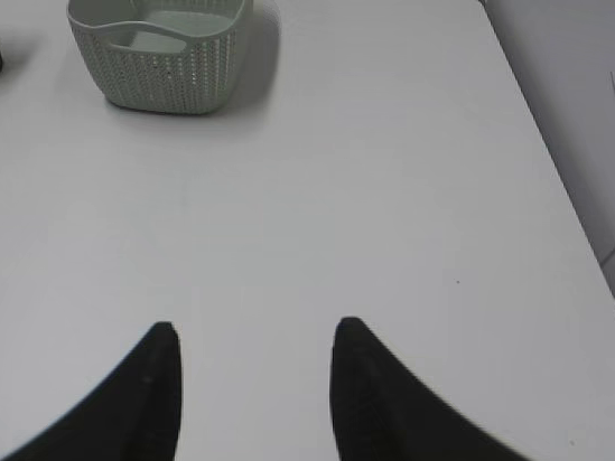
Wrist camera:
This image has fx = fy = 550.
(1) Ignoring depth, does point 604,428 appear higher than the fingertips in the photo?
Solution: no
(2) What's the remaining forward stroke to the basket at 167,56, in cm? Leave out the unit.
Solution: 37.6
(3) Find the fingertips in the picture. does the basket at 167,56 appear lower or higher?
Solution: higher
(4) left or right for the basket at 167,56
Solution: left
